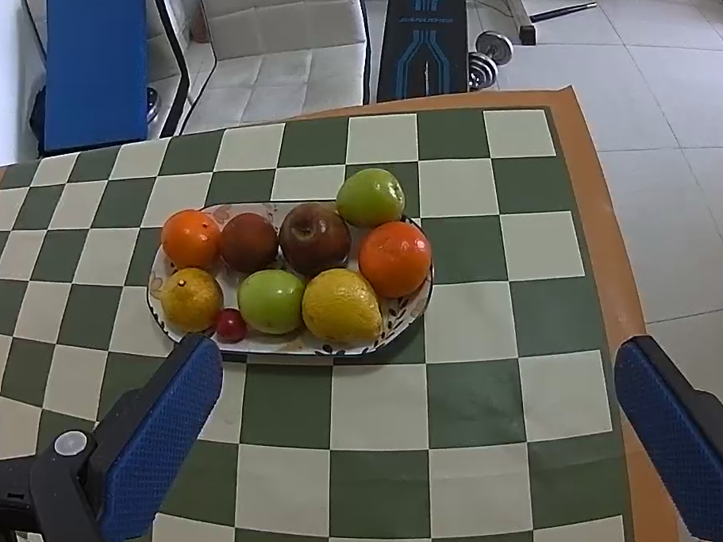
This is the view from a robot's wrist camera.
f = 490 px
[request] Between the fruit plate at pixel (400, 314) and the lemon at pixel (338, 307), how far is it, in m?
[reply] 0.067 m
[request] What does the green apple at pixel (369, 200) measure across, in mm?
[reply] 62 mm
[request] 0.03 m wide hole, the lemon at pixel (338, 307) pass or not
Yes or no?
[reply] no
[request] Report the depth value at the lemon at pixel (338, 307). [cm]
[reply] 36.5 cm
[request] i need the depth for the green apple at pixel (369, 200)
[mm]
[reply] 424 mm
